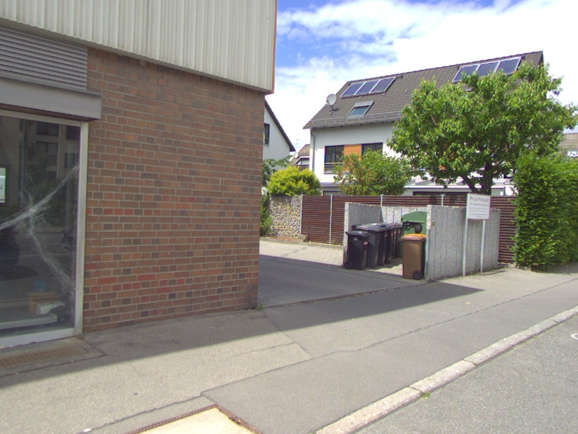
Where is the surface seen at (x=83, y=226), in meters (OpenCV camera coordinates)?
(-2.20, 0.10, 4.68)

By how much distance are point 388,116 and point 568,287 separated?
18954 millimetres

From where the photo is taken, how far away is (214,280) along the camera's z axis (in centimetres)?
599

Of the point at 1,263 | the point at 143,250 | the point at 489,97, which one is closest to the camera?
the point at 143,250

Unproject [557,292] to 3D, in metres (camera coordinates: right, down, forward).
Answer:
(5.11, 1.39, 9.64)

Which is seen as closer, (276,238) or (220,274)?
(220,274)

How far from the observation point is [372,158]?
22.9 m

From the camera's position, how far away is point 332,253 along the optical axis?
48.8 ft

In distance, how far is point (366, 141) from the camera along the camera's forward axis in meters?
29.5

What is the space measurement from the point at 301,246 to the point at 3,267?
10388 mm

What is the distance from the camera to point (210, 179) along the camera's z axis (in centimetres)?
590

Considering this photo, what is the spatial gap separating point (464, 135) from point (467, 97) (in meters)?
1.06

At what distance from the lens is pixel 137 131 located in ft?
16.8

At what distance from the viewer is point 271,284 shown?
8.59 metres

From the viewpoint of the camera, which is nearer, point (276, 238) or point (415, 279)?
point (415, 279)

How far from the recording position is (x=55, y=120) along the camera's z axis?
14.5ft

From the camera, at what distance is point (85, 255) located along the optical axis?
15.5 ft

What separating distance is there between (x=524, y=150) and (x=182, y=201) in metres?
10.9

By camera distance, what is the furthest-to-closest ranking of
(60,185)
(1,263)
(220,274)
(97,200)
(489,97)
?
(489,97)
(1,263)
(220,274)
(97,200)
(60,185)

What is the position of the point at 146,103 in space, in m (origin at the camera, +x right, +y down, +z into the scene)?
(-1.66, -1.27, 5.17)

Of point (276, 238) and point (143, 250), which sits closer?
point (143, 250)

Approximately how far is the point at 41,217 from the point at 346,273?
739 centimetres

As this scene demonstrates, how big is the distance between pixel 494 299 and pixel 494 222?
4888mm
